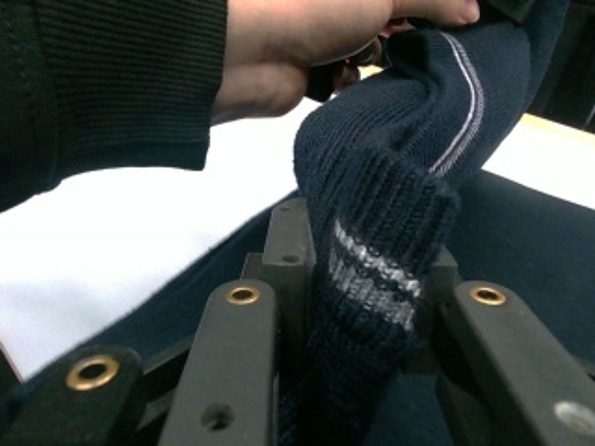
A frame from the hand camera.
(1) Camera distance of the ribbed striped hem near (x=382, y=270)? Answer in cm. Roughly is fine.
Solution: 8cm.
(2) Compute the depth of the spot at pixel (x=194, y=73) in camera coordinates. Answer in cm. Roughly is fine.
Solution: 14cm.
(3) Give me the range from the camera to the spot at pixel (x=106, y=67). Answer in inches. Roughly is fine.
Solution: 5in.
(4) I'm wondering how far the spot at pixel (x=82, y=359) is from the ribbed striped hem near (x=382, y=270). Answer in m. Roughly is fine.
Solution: 0.05m.
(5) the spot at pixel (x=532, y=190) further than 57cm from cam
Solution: No.
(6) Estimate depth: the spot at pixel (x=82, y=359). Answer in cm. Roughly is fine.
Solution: 6cm.
